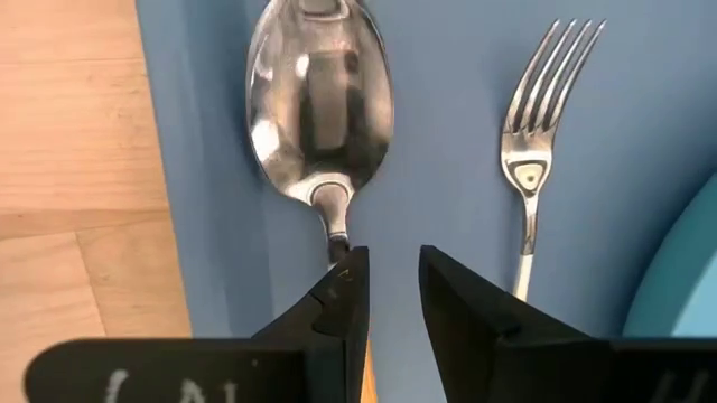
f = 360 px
<question>What's the front-to-back distance from the spoon at (319, 112) to the fork at (532, 168), relative to the camera? (Unit: cm)</question>
<answer>2.6 centimeters</answer>
<question>What's the front-to-back distance from the spot at (464, 300) to the spot at (45, 265), relative to the camera? (Unit: cm)</question>
<answer>3.5 centimeters</answer>
<question>What's the front-to-back distance from the spot at (245, 68) to the spot at (626, 56), relative to the camera? (Unit: cm)</question>
<answer>2.7 centimeters</answer>
<question>What's the front-to-back distance from the spot at (306, 49) to the spot at (618, 153), relative to the camera? (Unit: cm)</question>
<answer>4.1 centimeters</answer>
<question>does the spot at (553, 165) exceed 7 centimeters in distance from the camera</question>
<answer>yes</answer>
